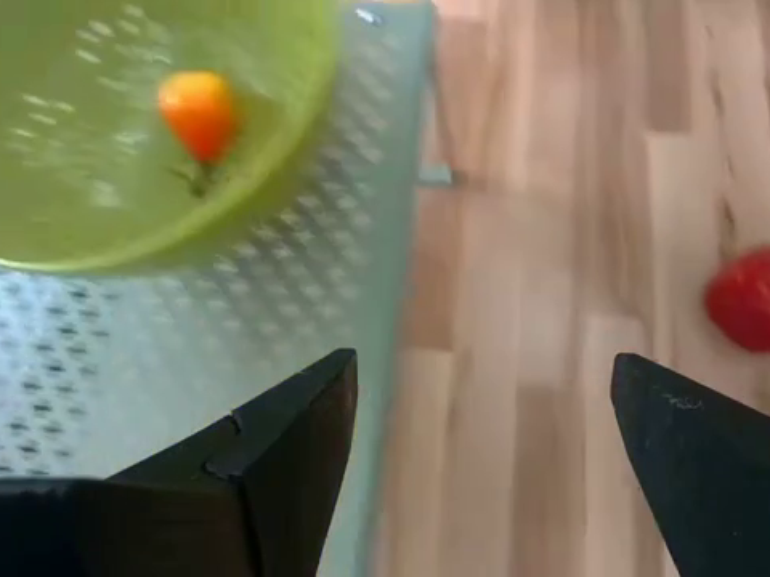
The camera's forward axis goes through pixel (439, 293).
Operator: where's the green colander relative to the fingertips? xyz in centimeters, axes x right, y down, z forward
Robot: [-16.1, -6.8, 9.4]
